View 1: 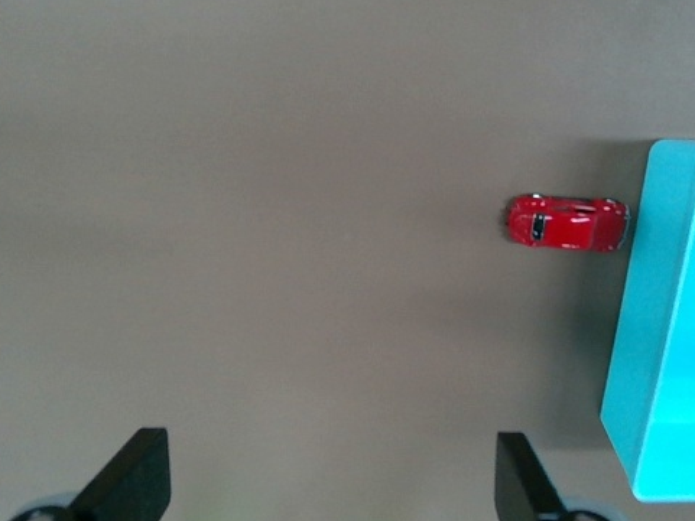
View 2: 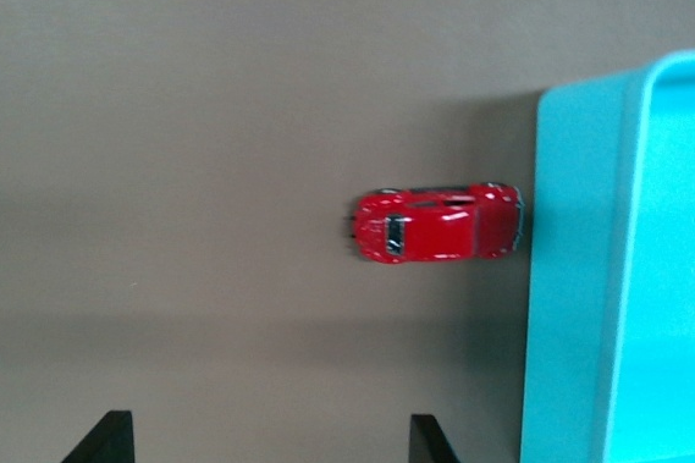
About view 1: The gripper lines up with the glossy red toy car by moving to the right.
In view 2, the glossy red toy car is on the right.
